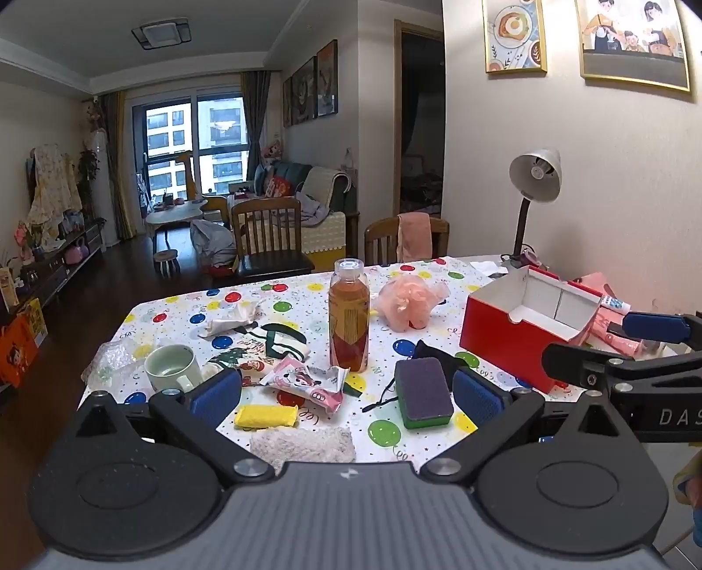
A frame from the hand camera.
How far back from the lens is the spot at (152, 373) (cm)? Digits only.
42.6
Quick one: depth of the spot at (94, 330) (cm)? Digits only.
188.1
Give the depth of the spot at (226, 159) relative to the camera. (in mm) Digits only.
4465
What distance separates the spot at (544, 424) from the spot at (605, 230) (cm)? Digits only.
98.9
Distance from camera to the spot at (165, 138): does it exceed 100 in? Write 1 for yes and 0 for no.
1
